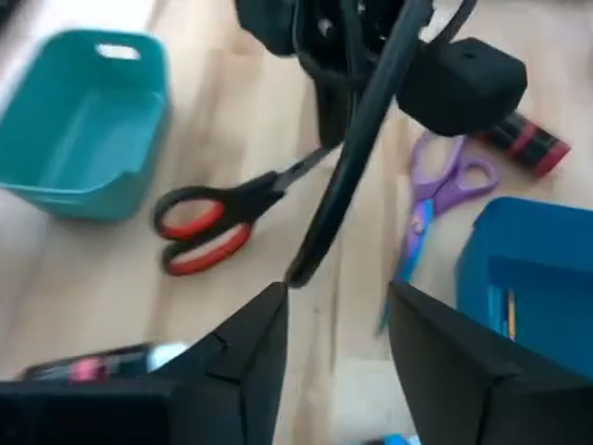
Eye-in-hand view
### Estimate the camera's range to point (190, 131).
About 36.0 cm

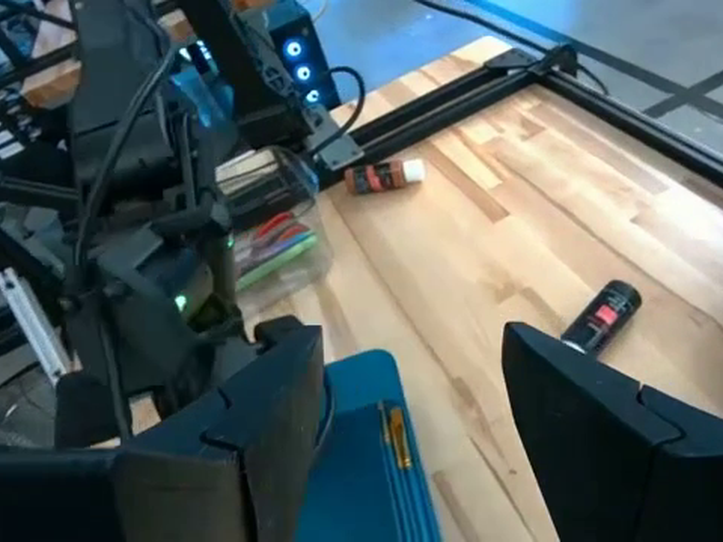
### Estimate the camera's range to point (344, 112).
About 79.1 cm

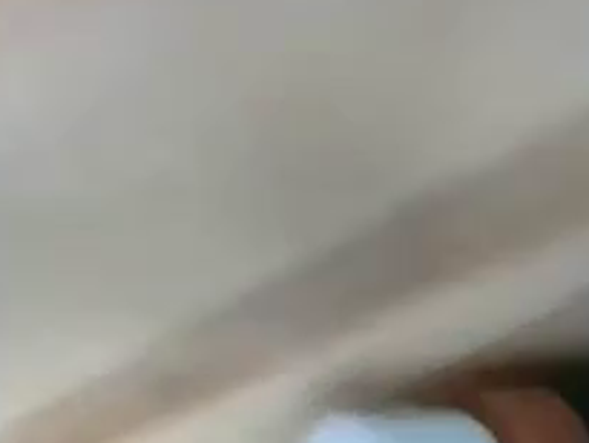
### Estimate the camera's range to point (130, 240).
About 8.9 cm

